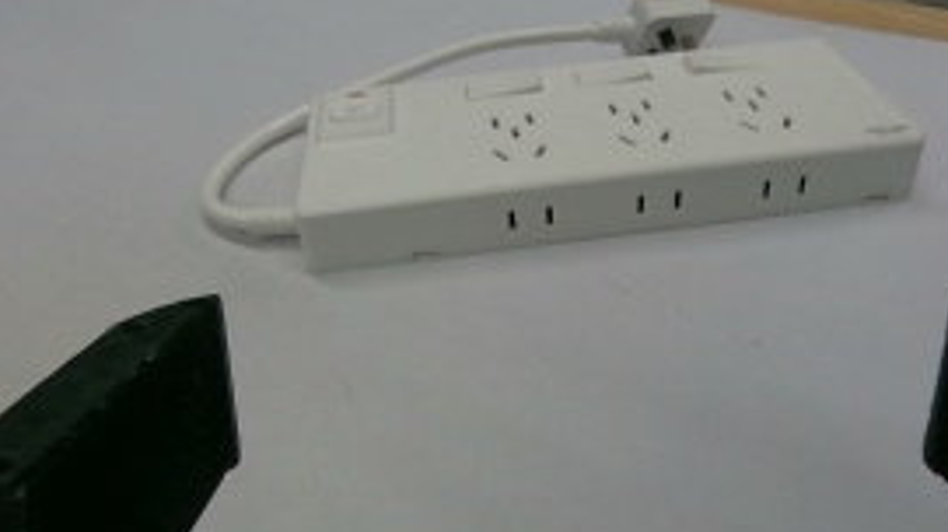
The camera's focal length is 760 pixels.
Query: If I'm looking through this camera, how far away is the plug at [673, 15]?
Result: 33.1 centimetres.
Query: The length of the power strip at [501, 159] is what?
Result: 20.8 centimetres.
